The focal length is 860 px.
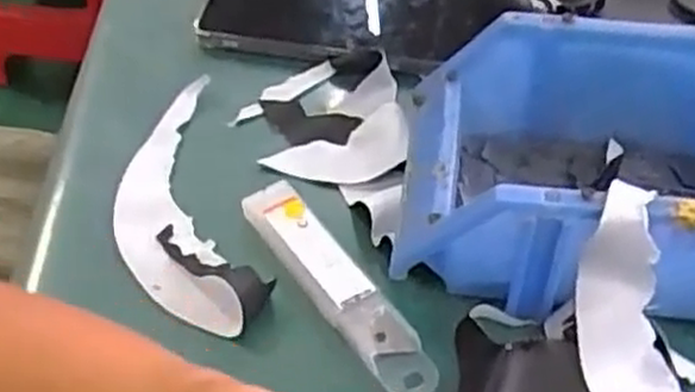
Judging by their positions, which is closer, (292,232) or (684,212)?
(684,212)

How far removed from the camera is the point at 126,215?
41.4 centimetres

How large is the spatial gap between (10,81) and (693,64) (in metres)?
1.67

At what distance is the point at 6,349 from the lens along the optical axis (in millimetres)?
264

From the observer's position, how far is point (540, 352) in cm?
34.5

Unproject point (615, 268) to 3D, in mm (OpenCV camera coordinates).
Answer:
(104, 28, 334)

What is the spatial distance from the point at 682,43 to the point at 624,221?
0.12 metres

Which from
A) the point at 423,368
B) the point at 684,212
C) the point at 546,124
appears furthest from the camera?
the point at 546,124

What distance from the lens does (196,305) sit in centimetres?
38.1

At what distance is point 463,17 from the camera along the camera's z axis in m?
0.50

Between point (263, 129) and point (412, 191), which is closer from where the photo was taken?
point (412, 191)

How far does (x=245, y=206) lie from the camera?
407 mm

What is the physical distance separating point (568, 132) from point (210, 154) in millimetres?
183

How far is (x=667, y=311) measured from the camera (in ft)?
1.21

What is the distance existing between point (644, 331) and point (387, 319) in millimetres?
104

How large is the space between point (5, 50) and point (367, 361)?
63.10 inches

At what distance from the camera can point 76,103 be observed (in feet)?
1.65

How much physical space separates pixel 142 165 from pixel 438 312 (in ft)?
0.56

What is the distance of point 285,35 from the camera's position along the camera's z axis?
508 mm

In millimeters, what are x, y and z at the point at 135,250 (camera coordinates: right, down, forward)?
(-99, 25, 400)

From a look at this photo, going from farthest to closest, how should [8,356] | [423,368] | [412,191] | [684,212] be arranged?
[412,191], [423,368], [684,212], [8,356]

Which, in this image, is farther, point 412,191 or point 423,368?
point 412,191

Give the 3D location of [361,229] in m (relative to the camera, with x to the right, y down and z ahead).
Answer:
(0.006, 0.016, 0.411)
